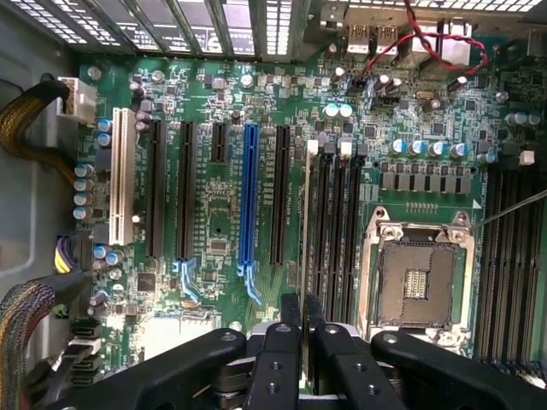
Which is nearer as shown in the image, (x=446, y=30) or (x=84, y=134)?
(x=446, y=30)

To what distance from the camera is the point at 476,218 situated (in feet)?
0.75

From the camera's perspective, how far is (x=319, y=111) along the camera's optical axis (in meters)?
0.22

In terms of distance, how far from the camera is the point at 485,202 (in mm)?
227

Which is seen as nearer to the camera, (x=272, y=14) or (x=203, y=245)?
(x=272, y=14)

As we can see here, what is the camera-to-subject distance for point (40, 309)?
0.496ft

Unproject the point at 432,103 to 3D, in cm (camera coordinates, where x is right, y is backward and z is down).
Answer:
(10.1, -21.2, -6.7)

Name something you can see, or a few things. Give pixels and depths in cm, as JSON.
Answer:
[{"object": "green motherboard", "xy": [217, 213], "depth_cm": 22.4}]

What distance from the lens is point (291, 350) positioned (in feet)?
0.32

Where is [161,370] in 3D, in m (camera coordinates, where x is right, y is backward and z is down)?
(-0.028, -0.084, 0.041)

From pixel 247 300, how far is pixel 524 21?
0.24 metres

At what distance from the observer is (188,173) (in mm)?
215

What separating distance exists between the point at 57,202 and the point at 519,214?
11.89 inches

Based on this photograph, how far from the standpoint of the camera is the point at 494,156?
0.710ft

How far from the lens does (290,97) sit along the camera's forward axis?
0.726ft

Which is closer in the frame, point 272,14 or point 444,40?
point 272,14

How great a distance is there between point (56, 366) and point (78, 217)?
105mm

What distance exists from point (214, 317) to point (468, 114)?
0.22m
